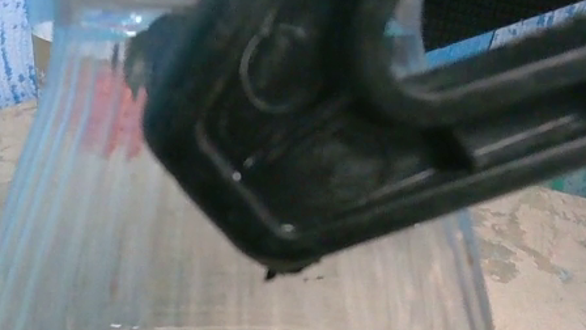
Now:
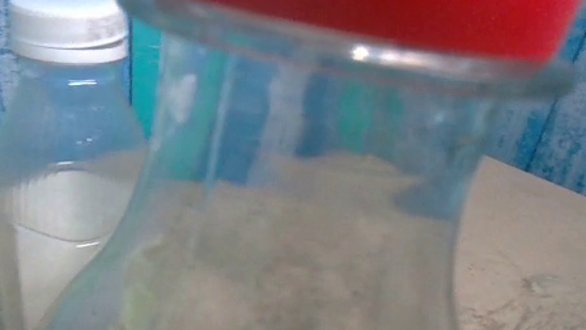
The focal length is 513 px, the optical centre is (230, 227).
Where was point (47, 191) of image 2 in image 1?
out of view
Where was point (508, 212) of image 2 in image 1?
hidden
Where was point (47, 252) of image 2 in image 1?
out of view
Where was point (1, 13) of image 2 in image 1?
out of view
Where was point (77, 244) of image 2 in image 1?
out of view
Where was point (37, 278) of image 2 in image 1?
out of view
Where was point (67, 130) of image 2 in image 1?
out of view
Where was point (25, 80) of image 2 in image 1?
out of view
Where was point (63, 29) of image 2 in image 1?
out of view
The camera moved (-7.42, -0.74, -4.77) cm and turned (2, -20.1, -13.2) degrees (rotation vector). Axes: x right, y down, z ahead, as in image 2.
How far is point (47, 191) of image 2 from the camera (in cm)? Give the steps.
Same point in image 1: out of view, so can't triangulate
Estimated depth ≈ 20.2 cm
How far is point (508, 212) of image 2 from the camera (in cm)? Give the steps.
Same point in image 1: hidden, so can't triangulate
Estimated depth ≈ 53.7 cm
